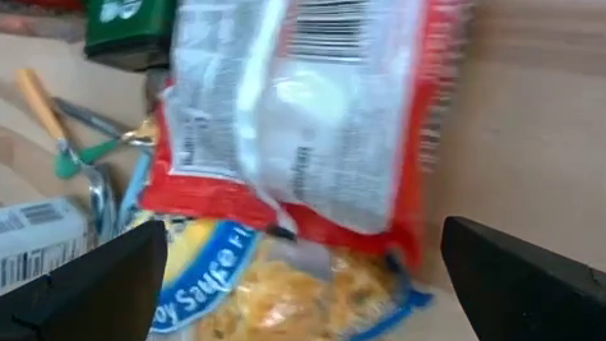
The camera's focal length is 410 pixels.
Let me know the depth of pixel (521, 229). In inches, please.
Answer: It's about 5.4 in away.
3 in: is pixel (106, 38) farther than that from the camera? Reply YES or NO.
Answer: YES.
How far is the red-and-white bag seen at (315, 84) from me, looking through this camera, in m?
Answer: That's 0.115 m.
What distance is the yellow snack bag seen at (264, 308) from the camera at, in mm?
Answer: It's 150 mm away.
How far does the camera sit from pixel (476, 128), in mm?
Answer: The camera is 142 mm from pixel (476, 128).
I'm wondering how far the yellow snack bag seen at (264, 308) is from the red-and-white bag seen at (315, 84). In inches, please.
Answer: ~3.3 in
